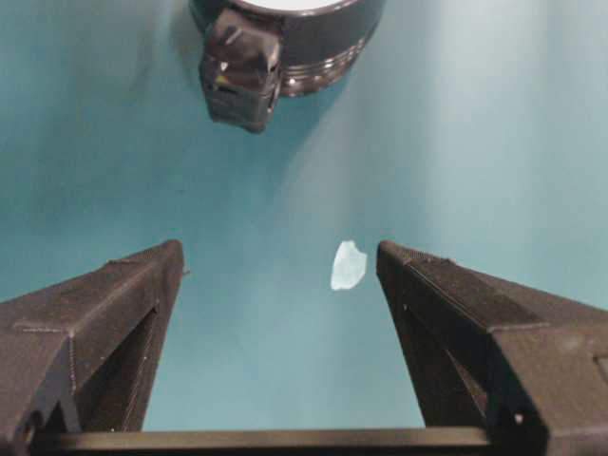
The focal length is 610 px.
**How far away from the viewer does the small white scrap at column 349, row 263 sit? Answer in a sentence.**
The z-distance from the camera to the small white scrap at column 349, row 263 is 225 mm.

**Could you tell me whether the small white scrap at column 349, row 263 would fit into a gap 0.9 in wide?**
Yes.

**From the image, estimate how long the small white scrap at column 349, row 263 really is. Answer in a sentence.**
A ruler laid along the small white scrap at column 349, row 263 would read about 18 mm.

